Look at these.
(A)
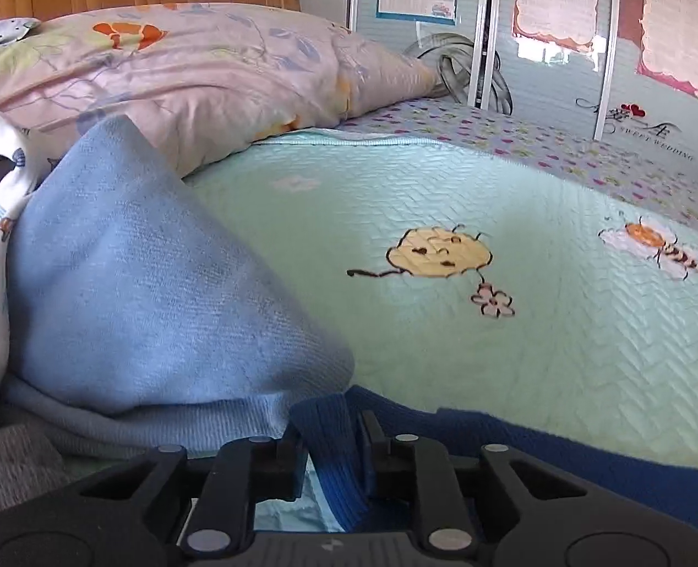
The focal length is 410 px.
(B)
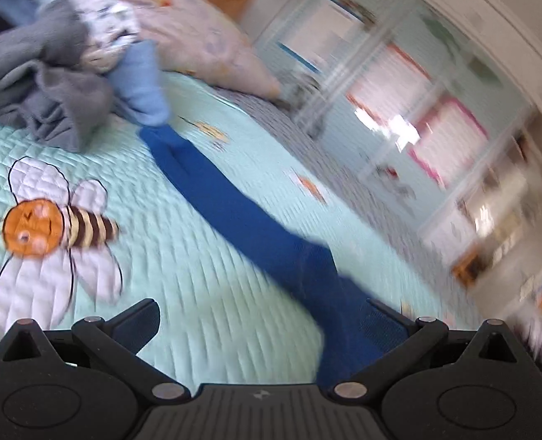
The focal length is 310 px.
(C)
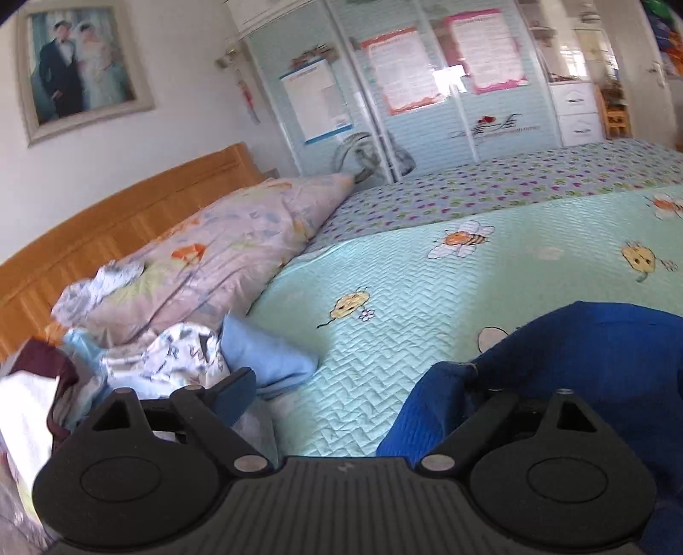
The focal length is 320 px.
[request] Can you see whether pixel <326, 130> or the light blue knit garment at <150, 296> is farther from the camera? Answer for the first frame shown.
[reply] Pixel <326, 130>.
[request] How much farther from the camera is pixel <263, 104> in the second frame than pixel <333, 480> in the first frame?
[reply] 133.3 centimeters.
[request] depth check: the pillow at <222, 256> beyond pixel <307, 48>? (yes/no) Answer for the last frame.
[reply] No.
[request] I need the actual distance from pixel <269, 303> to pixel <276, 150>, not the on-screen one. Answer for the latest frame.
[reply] 186.0 centimeters.
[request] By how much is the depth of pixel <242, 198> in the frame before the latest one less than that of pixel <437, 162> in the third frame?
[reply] 167.7 centimeters.
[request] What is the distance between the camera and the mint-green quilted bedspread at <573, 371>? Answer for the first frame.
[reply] 20.3 centimeters.
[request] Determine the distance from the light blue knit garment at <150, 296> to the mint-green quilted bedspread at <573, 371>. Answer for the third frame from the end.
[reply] 21.2 centimeters.
